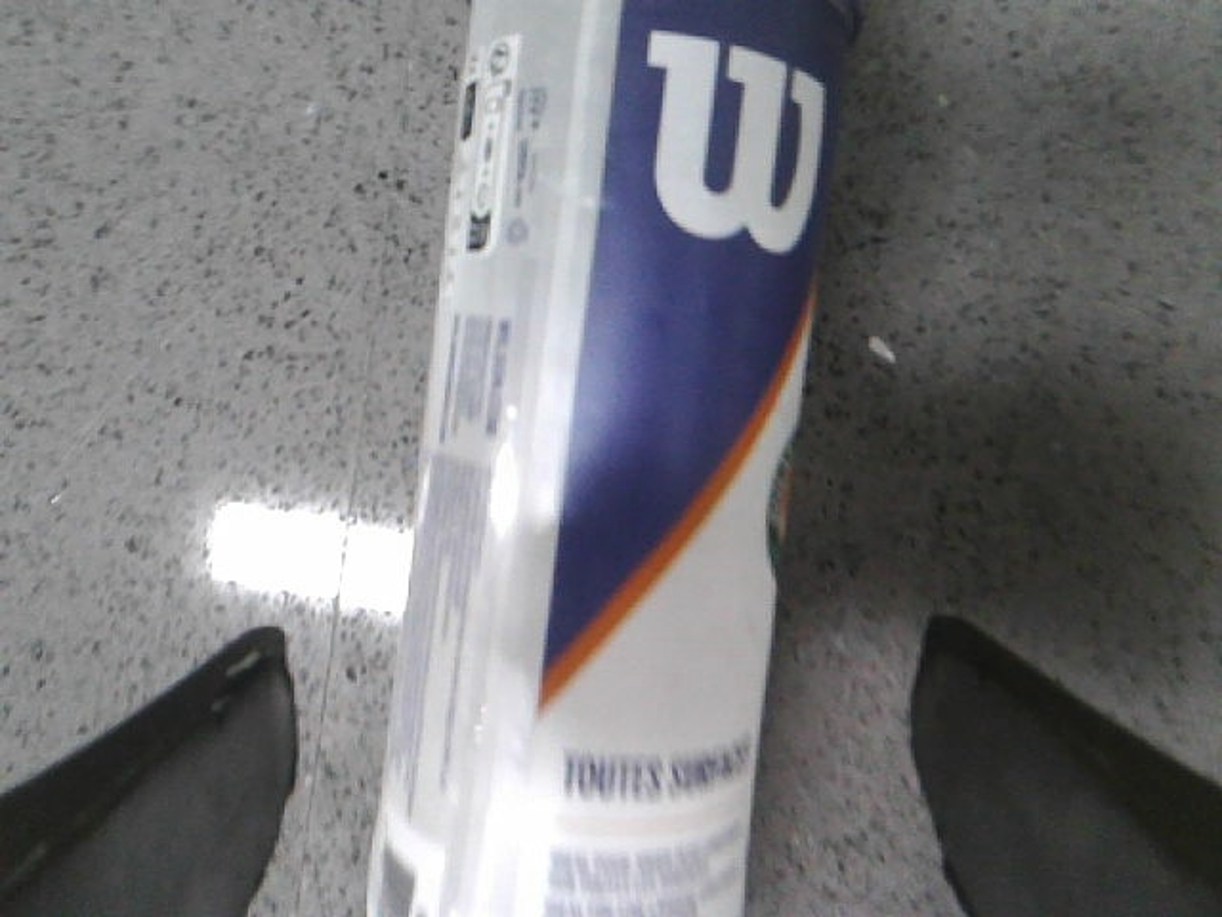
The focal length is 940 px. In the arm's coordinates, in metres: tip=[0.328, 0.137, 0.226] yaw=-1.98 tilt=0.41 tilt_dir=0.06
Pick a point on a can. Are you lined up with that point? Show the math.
Can: pixel (652, 440)
Spot straight below the gripper: (677, 624)
Offset right in the image ≈ -0.003 m
Offset up in the image ≈ 0.032 m
Image right, in the arm's axes = (cos(yaw), sin(yaw)) = (cos(-1.98), sin(-1.98)) = (-0.398, -0.917)
Image up, in the arm's axes = (-sin(yaw), cos(yaw)) = (0.917, -0.398)
Move = offset right × image right + offset up × image up = -0.003 × (-0.398, -0.917) + 0.032 × (0.917, -0.398) = (0.031, -0.010) m
Target = tip + move = (0.328, 0.137) + (0.031, -0.010) = (0.359, 0.127) m
Length of the move = √(0.031² + (-0.010)²) = 0.033 m
Lined up (within 0.02 m)? 0.033 ≥ 0.02, so no
